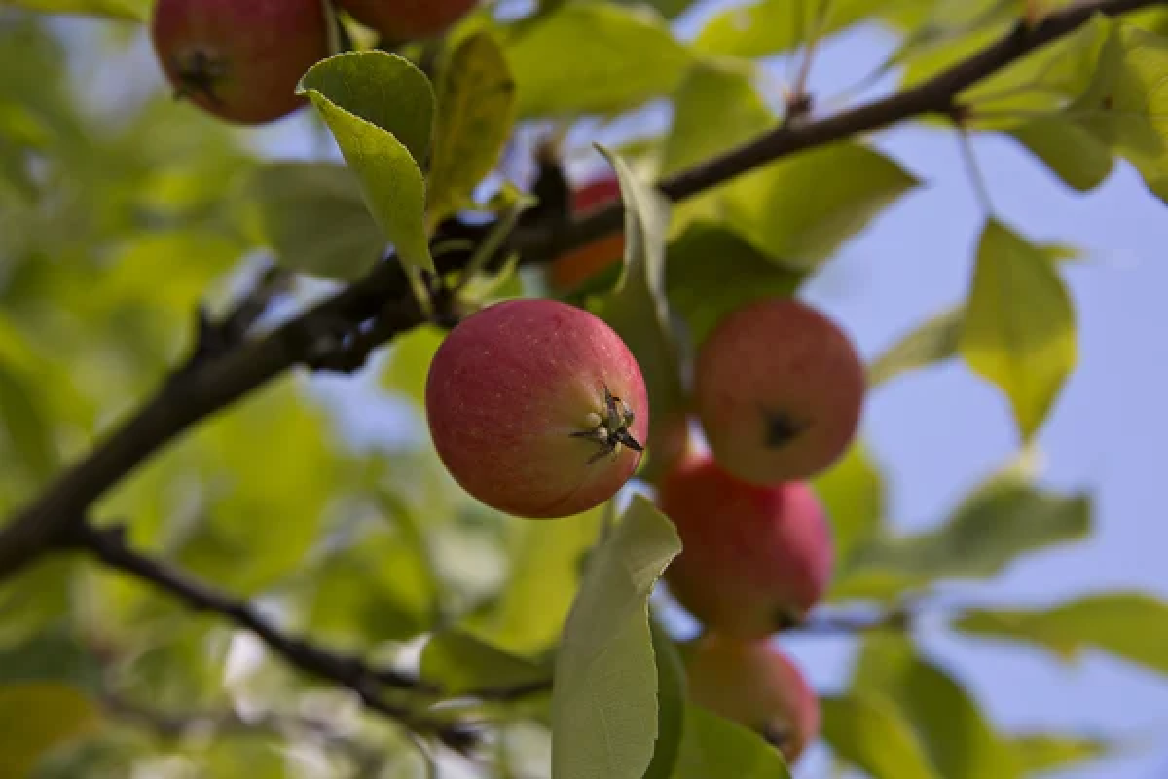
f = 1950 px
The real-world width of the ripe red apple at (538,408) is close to 0.038 m.
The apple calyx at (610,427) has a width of 0.012 m.
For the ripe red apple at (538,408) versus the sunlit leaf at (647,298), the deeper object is the sunlit leaf.
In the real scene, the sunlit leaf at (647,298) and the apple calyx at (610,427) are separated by 0.058 m, point to point.
